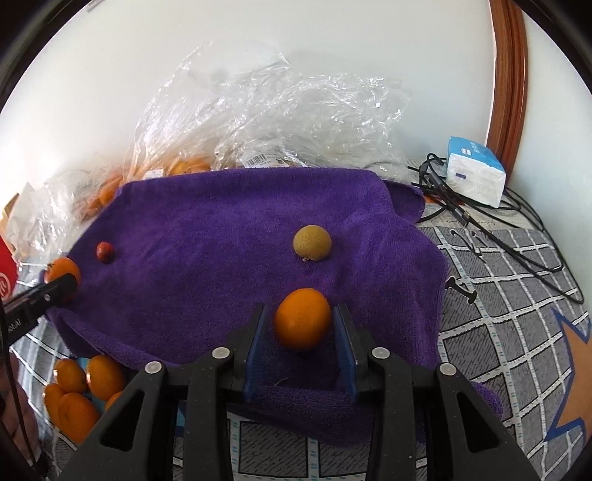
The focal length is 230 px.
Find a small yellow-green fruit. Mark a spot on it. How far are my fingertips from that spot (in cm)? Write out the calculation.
Where the fingertips would meet: at (302, 314), depth ≈ 12.9 cm
Small yellow-green fruit: at (311, 242), depth ≈ 16.4 cm
Ahead = object depth − fingertip depth = 16.4 − 12.9 = 3.5 cm
Right of the fingertips ≈ 0.7 cm
Down from the fingertips ≈ -4.3 cm
Total distance = √(ahead² + right² + down²) = √(3.5² + 0.7² + (-4.3)²) = 5.6 cm
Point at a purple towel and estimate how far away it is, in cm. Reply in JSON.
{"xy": [202, 244], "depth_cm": 19.7}
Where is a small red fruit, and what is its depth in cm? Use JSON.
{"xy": [106, 251], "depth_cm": 17.9}
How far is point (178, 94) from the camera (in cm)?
23.5
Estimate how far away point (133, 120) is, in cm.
29.8
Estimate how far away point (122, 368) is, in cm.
10.1
